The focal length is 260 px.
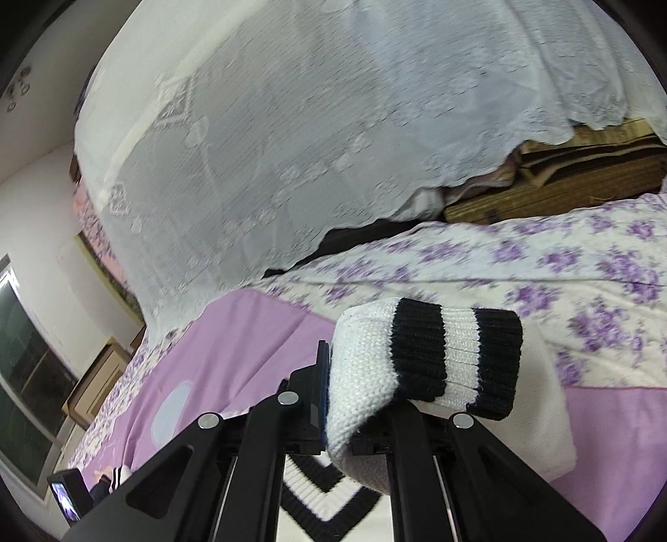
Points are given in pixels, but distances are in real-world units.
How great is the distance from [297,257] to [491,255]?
0.473 meters

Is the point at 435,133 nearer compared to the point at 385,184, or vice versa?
the point at 435,133

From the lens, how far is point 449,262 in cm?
32.2

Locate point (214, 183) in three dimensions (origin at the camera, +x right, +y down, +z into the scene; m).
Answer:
(-0.305, -0.253, 0.560)

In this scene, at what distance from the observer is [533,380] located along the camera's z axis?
172 mm

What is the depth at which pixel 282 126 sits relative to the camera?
0.452 metres

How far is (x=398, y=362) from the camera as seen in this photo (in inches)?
3.43

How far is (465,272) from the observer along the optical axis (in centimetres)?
29.5

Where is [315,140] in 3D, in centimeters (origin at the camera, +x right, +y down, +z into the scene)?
(-4.0, -28.7, 45.7)

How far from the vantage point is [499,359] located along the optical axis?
8.5cm

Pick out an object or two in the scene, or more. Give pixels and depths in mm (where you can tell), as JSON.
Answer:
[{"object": "white lace cover", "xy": [313, 125]}, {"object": "floral sheet", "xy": [521, 267], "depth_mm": 244}]

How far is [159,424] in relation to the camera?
389 mm

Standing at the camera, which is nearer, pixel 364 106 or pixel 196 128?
pixel 364 106

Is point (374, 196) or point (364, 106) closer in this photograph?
point (364, 106)

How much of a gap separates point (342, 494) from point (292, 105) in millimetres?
607

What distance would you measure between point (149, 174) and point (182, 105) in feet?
0.791

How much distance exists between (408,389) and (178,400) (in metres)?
0.539

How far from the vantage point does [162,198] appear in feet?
1.994
